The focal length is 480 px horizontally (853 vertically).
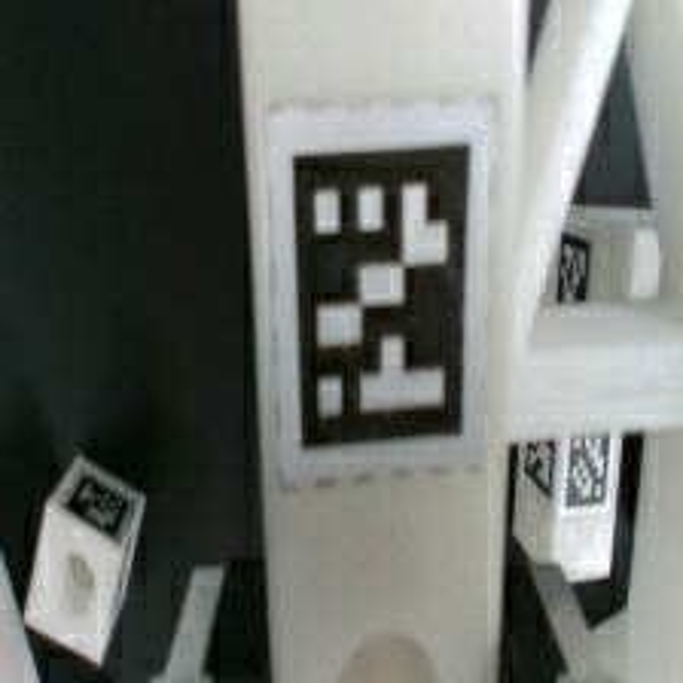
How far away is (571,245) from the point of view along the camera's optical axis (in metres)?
0.192

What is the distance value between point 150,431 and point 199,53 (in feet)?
0.315

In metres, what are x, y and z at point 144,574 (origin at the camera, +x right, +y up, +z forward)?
(-0.094, -0.063, 0.226)

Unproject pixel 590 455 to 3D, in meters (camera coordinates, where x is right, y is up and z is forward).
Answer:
(0.104, -0.029, 0.207)

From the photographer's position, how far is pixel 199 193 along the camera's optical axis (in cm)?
20.8

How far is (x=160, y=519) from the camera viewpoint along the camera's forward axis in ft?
0.734

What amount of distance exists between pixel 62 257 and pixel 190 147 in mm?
60

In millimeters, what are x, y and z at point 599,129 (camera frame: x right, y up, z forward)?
(116, 53, 222)

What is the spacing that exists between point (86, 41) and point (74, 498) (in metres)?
0.105

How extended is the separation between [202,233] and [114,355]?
0.163ft

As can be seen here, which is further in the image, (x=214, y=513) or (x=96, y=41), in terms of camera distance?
(x=214, y=513)

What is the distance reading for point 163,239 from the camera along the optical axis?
209 mm

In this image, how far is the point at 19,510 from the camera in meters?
0.216

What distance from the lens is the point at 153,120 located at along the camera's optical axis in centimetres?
20.3

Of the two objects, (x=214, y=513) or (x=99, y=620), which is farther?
(x=214, y=513)

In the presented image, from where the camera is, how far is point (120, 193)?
0.205 meters

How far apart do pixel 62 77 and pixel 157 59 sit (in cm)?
3.8

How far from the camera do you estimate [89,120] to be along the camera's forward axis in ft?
0.657

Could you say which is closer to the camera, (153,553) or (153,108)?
(153,108)

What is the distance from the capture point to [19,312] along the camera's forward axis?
20.6 cm

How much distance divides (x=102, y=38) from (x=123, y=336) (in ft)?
0.230
